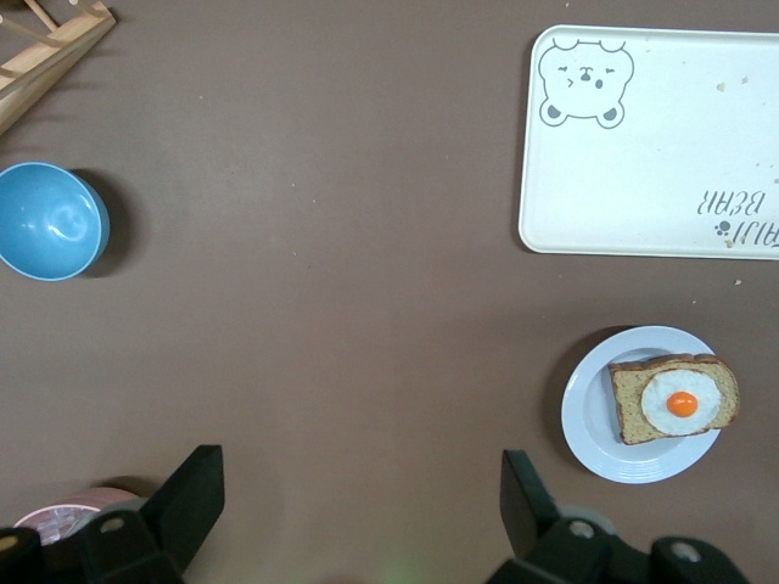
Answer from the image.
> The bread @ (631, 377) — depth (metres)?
0.590
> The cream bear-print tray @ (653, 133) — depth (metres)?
0.579
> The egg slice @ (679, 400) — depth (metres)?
0.585
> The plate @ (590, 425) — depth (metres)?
0.630
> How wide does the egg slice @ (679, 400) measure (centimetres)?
9.5
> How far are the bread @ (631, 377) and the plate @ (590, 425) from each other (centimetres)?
8.8
